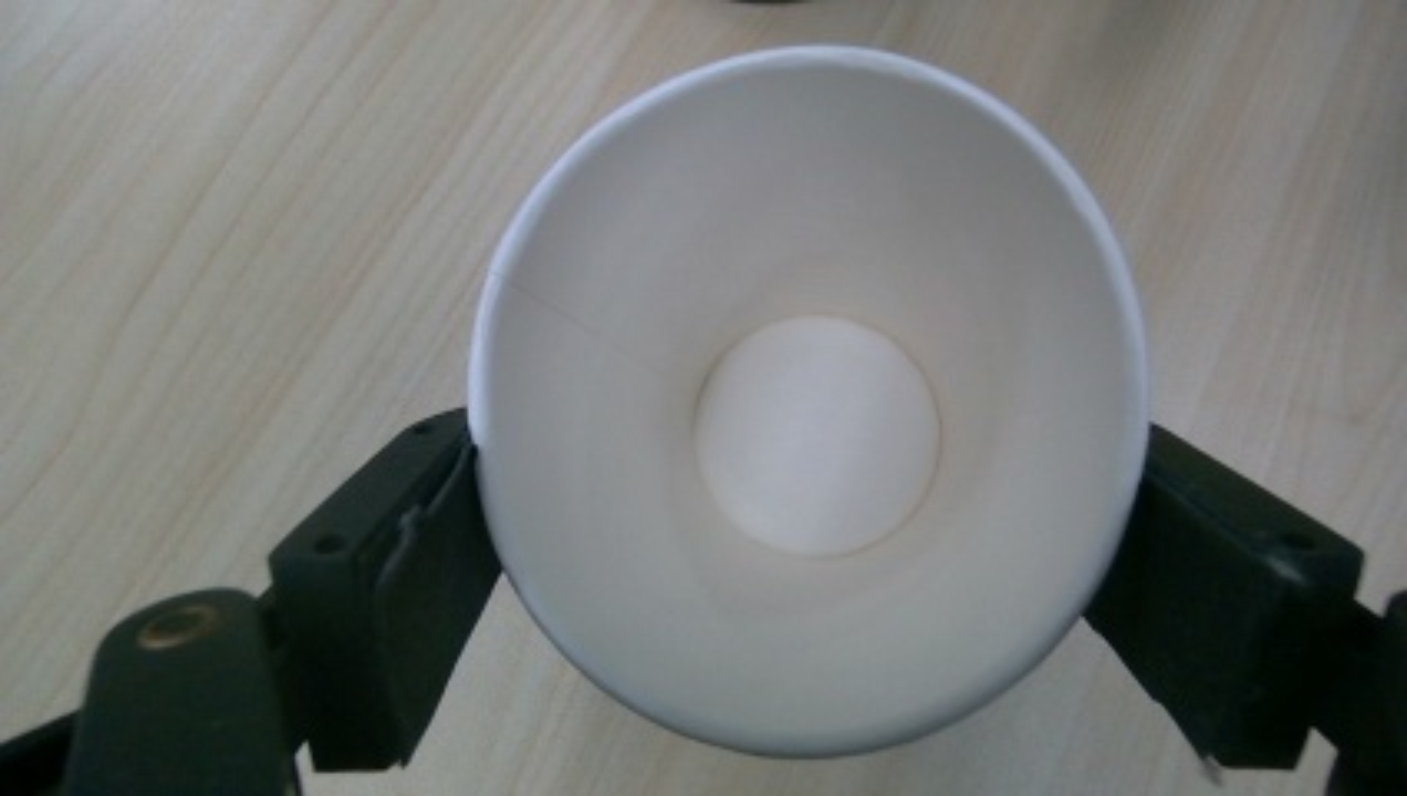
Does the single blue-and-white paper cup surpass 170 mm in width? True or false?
false
